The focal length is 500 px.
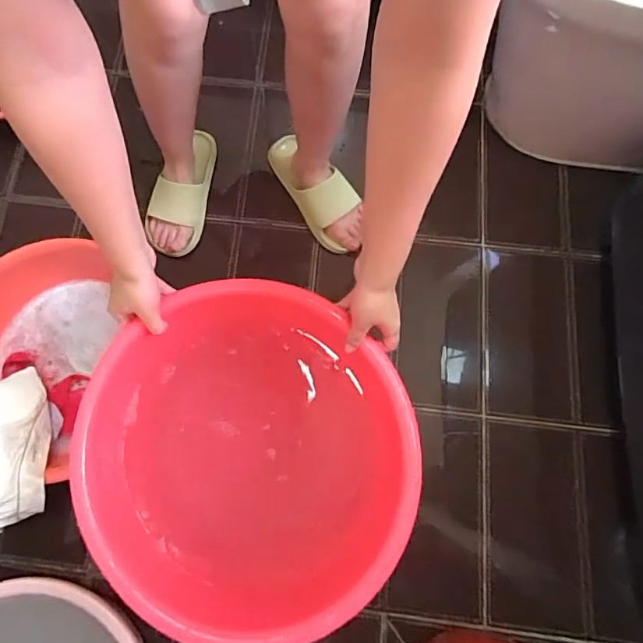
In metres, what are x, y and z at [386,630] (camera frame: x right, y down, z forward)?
(0.092, 0.460, 0.829)

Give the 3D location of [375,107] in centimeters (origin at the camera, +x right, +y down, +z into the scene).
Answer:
(4.0, -16.6, 37.4)

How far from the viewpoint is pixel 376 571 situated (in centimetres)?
53.3

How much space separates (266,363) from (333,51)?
392 mm

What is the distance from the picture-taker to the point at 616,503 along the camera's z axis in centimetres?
87.0

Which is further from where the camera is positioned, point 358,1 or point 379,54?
point 358,1

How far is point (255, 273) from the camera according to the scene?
129.1 centimetres

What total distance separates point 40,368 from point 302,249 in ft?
2.31

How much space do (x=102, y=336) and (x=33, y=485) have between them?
0.27m

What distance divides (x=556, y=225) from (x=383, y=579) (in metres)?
0.74

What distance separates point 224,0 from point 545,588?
3.934ft

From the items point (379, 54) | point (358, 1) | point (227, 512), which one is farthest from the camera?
point (227, 512)

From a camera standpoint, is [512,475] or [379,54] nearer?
[379,54]

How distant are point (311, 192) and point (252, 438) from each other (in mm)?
471

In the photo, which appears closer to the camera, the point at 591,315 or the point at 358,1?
the point at 358,1

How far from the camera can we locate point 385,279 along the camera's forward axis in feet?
1.56

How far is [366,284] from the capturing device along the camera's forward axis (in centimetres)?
49.0

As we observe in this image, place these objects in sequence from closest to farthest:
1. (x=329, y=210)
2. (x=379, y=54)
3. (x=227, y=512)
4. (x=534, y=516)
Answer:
(x=379, y=54) → (x=227, y=512) → (x=329, y=210) → (x=534, y=516)

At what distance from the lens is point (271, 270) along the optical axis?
1.30m

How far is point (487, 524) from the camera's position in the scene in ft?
2.81

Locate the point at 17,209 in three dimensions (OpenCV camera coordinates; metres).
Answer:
(-0.591, -0.218, 0.905)

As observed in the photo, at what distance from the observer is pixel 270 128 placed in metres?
0.96

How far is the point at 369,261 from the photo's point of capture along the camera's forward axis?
477mm
